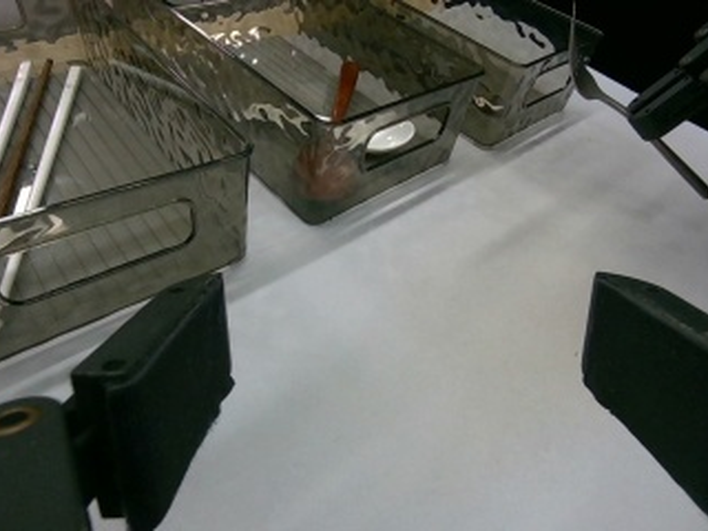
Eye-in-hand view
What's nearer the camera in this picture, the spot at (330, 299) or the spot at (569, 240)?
spot at (330, 299)

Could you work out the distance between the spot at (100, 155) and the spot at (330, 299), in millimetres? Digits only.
184

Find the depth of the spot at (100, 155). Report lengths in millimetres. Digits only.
320

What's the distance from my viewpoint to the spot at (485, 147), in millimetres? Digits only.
410

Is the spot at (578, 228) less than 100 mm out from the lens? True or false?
False

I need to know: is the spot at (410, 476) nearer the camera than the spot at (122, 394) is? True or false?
False

